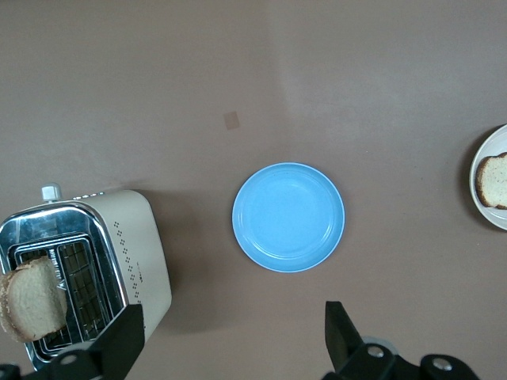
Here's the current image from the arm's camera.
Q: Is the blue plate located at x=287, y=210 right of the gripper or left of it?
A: right
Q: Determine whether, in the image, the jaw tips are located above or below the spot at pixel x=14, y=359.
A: above
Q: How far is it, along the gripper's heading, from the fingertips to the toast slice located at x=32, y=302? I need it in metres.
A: around 0.215 metres
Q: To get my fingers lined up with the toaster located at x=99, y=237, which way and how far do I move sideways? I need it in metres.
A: left: 0.193 metres
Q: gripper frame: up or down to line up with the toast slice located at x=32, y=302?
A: down
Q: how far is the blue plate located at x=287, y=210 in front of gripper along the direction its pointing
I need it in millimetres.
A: around 395 millimetres
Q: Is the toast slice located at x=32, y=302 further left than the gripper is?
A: yes
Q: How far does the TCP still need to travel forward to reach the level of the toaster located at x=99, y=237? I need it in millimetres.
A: around 230 millimetres
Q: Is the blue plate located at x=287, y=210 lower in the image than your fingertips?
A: no
